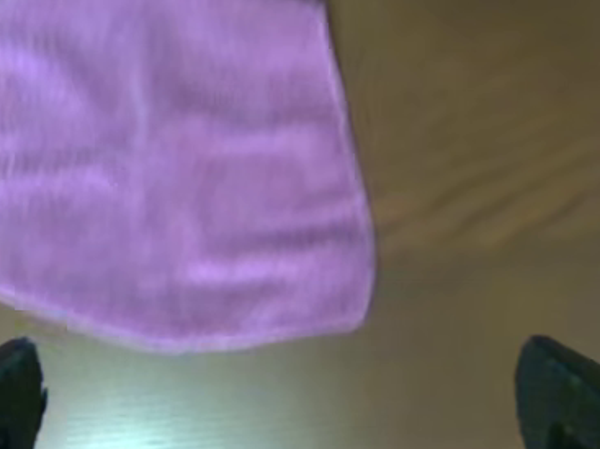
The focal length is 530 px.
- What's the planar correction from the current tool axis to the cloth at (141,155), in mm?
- It's 93 millimeters left and 65 millimeters down.
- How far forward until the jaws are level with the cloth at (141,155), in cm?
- That'd be 27.4 centimeters.
